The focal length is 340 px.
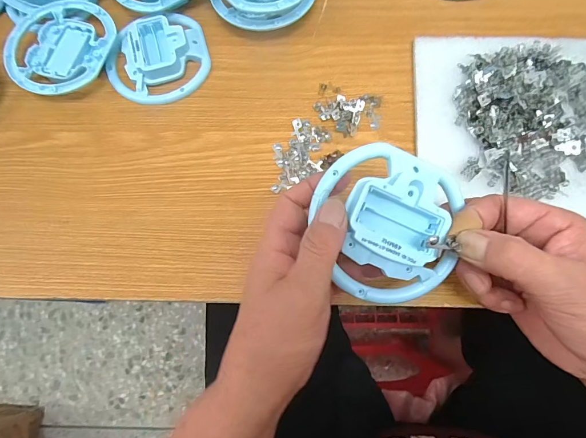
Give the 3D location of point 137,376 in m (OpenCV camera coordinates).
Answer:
(-0.467, 0.473, 1.033)

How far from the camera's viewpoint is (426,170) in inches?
8.82

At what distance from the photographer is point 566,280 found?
17.8 cm

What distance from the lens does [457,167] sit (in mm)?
293

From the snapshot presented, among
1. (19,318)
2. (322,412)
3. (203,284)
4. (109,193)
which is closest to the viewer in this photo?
(203,284)

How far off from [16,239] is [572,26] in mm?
568

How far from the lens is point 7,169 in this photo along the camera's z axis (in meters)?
0.317

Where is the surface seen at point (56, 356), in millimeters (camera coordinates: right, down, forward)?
(-727, 421, 1055)

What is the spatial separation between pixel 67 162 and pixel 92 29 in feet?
0.452

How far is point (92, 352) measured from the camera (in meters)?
1.039

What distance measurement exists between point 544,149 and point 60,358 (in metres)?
1.297

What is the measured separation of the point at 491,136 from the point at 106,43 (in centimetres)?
36.4

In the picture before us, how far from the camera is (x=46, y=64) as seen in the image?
1.077ft

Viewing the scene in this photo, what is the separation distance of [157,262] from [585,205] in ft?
1.157

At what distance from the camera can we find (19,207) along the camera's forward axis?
12.05 inches

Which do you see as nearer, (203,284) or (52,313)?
(203,284)

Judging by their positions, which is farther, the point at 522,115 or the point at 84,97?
the point at 84,97

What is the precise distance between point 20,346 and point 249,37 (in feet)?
4.044

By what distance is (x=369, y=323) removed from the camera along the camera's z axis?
0.867 metres

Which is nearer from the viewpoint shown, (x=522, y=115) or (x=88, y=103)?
(x=522, y=115)

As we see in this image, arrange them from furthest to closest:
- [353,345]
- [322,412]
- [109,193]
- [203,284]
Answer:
1. [353,345]
2. [322,412]
3. [109,193]
4. [203,284]

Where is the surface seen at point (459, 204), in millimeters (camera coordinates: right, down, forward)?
(111, -10, 229)

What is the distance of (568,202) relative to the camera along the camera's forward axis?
278 millimetres
